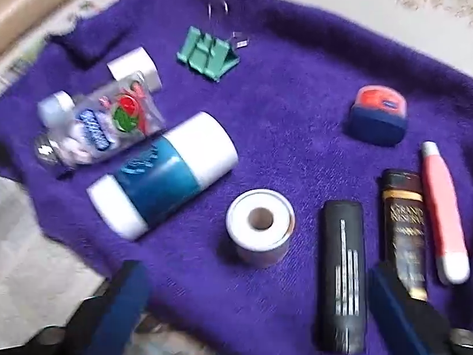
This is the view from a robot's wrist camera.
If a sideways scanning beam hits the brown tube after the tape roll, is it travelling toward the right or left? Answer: right
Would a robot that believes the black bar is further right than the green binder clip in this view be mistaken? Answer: no
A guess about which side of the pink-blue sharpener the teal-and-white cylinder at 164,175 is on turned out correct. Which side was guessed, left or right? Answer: left
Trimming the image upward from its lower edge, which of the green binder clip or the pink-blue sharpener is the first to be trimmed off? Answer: the pink-blue sharpener
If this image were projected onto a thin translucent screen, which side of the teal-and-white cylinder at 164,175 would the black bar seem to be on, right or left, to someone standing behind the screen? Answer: left
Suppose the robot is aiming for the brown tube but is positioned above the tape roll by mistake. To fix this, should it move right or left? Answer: right
